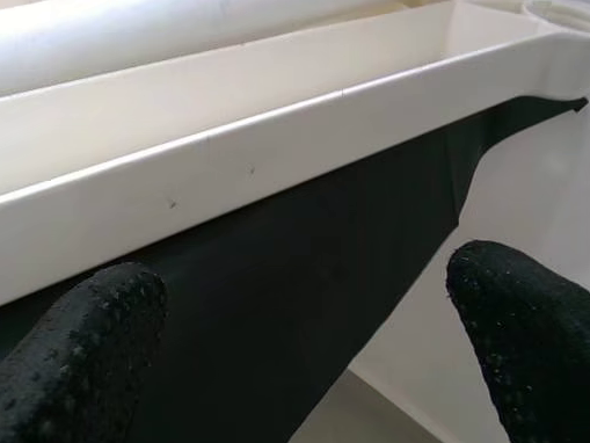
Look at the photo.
closest between the point at [574, 171] and the point at [124, 385]: The point at [124, 385]
